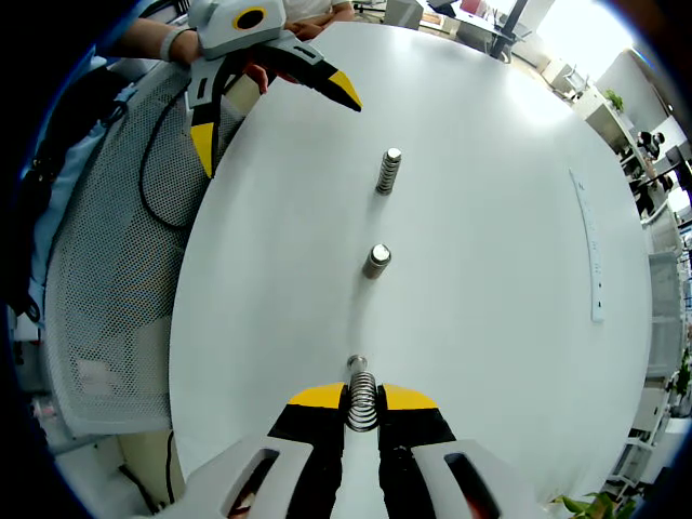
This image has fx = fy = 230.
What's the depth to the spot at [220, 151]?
23.6 centimeters
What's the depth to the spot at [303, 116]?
23.9 centimeters
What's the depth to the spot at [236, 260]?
20.2 centimeters
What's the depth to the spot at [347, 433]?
17.9 centimeters
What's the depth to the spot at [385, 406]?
8.3 centimeters
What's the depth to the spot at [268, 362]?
18.7 centimeters
